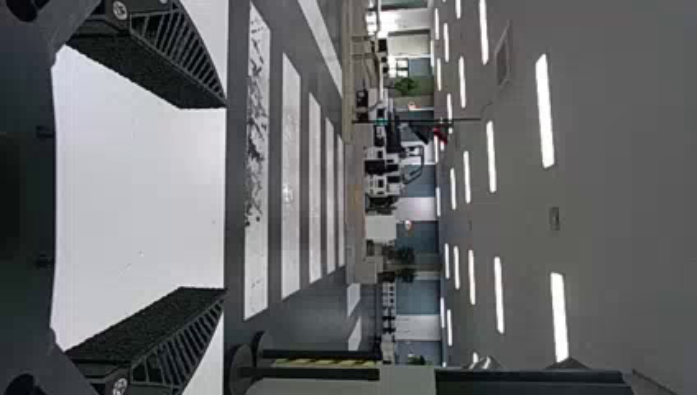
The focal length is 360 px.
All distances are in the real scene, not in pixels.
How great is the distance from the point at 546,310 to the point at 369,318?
22.234 ft

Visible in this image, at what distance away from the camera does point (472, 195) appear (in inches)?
320.25

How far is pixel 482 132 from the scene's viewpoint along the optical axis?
7.022m

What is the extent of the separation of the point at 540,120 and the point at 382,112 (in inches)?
151.87

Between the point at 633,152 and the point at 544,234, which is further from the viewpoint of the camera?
the point at 544,234

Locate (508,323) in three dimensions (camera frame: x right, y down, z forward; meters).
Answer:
(2.431, 2.004, 5.583)

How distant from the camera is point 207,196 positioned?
559mm

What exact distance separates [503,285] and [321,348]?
3191mm

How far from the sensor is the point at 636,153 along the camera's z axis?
2.498 meters

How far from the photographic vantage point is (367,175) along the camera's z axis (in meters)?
9.483

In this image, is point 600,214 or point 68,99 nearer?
point 68,99

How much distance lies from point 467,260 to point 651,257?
21.726ft

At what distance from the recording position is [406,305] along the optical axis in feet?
48.427

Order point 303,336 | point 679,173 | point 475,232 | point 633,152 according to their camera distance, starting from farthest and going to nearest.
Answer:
point 475,232, point 303,336, point 633,152, point 679,173

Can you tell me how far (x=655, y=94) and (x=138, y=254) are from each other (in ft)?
9.841

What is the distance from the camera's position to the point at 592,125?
10.041 feet

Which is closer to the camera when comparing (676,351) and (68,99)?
(68,99)

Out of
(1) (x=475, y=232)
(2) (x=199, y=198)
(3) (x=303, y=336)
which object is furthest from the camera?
(1) (x=475, y=232)

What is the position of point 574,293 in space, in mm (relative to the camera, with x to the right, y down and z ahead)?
(2142, 951, 3444)

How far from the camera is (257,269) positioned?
101.99 inches

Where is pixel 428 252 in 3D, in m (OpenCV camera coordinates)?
(2.969, 2.271, 14.319)

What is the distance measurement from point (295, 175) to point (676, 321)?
3.082 metres

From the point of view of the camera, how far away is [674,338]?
2178 mm
